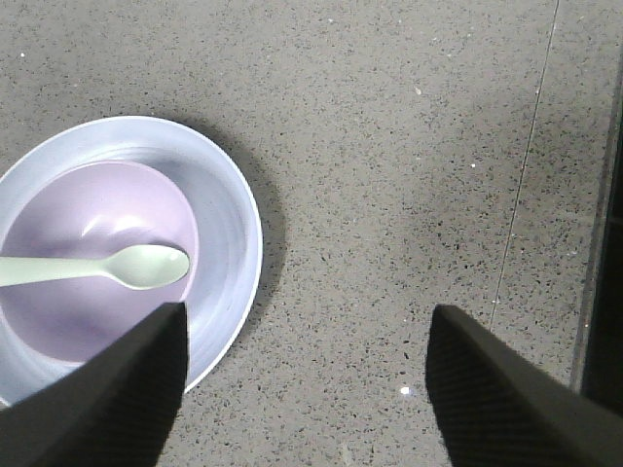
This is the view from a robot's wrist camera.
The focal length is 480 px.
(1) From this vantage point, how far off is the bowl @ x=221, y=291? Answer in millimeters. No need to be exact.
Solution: 348
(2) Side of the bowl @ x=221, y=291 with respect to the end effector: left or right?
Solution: left
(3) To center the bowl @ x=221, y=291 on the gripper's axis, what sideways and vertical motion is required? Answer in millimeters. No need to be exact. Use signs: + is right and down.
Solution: -63, 104
